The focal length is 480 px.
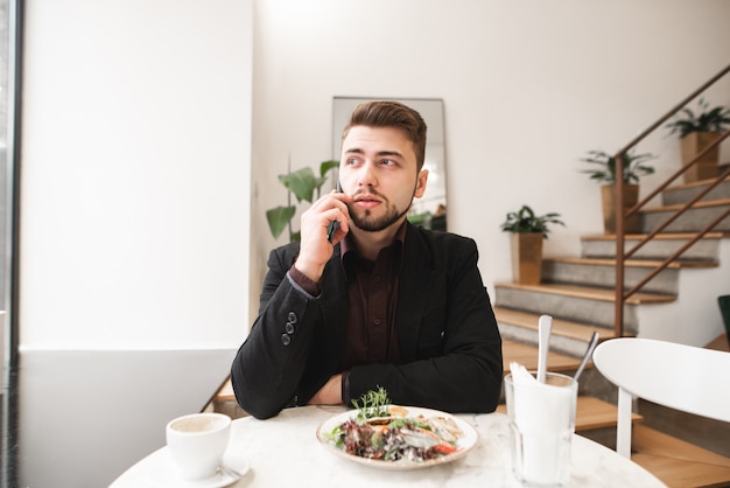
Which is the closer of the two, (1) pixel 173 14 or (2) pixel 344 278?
(2) pixel 344 278

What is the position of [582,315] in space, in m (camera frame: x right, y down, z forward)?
(1.48, 0.49, 3.27)

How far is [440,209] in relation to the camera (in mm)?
3875

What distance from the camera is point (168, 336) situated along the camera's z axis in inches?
99.3

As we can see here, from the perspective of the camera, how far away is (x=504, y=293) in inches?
156

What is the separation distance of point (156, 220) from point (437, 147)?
7.54 ft

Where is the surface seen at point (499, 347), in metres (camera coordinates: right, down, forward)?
(0.35, 0.27, 1.25)

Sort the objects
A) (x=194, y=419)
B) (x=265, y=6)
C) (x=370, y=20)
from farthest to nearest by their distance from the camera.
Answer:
(x=370, y=20), (x=265, y=6), (x=194, y=419)

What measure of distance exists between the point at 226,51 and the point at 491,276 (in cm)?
269

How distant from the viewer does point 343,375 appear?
1138mm

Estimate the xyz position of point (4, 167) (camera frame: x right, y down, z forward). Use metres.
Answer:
(-1.81, -0.38, 2.40)

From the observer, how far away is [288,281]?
3.58ft

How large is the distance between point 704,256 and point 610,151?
138 cm

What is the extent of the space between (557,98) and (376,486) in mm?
4166

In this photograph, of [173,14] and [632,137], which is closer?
[173,14]

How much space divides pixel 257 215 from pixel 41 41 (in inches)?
54.6

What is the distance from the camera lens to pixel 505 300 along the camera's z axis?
156 inches

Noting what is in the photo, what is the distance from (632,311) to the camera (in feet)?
9.68

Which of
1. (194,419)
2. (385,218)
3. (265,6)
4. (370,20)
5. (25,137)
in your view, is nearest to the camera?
(194,419)

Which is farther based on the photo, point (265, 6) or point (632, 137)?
point (632, 137)

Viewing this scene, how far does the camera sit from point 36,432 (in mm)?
1417

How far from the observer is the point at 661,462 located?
2184 mm

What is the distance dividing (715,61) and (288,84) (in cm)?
404
